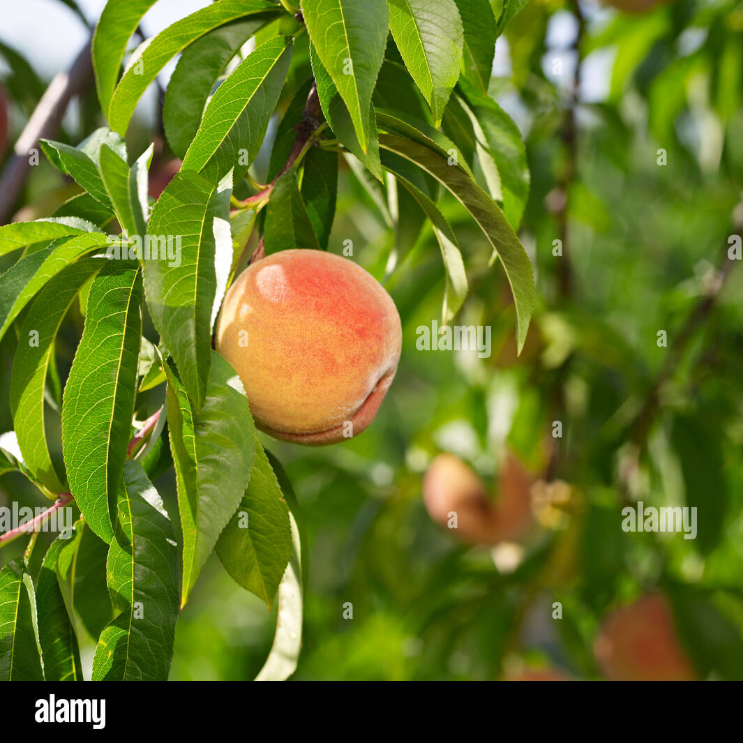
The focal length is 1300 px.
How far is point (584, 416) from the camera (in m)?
1.024
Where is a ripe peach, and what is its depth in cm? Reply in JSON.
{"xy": [311, 344], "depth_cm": 52.9}
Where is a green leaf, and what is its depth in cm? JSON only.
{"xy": [102, 394], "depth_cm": 50.4}
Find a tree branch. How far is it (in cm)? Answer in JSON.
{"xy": [741, 225], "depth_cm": 98.1}
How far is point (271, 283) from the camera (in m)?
0.528
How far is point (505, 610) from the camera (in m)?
0.952
